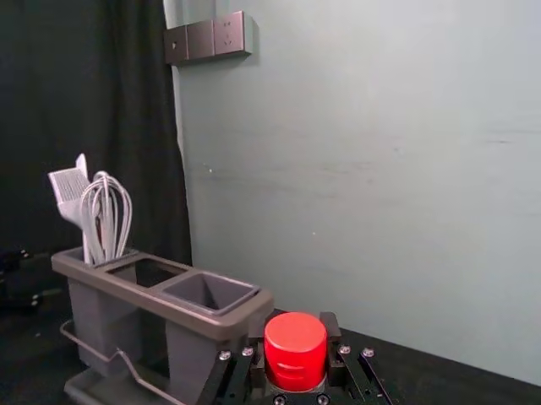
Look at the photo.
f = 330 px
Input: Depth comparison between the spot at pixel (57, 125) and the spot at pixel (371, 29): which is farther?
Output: Looks like the spot at pixel (57, 125).
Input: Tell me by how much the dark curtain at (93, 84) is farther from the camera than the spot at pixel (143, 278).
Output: 496 mm behind.
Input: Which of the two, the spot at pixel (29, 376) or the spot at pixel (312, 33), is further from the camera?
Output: The spot at pixel (312, 33) is more distant.
